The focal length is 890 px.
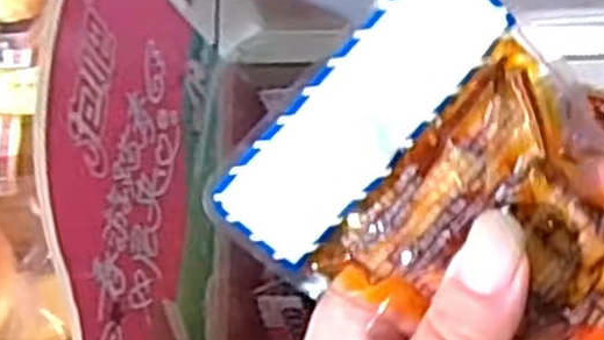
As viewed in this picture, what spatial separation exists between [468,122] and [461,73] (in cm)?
1.1

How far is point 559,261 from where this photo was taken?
209 mm

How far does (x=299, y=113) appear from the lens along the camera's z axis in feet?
0.642

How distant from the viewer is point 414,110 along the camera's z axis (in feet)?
0.655

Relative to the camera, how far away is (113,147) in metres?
0.374

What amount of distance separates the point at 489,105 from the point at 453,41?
17 mm

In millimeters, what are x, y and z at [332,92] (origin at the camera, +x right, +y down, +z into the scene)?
(7, -17, 195)

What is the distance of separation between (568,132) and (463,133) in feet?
1.092

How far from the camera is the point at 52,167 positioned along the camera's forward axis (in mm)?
333

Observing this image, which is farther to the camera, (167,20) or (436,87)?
(167,20)

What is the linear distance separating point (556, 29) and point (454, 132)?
0.904 feet

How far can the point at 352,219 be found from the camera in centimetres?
20.4

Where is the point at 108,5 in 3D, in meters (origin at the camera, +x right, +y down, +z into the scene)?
(-0.074, -0.064, 0.371)

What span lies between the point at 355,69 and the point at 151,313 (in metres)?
0.233

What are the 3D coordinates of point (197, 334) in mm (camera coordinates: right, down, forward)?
(-49, 79, 435)

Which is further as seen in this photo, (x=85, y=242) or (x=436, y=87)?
(x=85, y=242)

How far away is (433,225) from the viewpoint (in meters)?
0.202

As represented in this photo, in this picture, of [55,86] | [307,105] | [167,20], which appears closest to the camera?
[307,105]

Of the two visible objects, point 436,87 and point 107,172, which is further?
point 107,172

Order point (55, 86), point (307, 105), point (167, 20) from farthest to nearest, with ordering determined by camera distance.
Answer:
point (167, 20) > point (55, 86) > point (307, 105)

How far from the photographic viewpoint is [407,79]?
197mm

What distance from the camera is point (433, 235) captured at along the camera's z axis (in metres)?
0.202

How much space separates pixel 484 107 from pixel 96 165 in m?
0.203
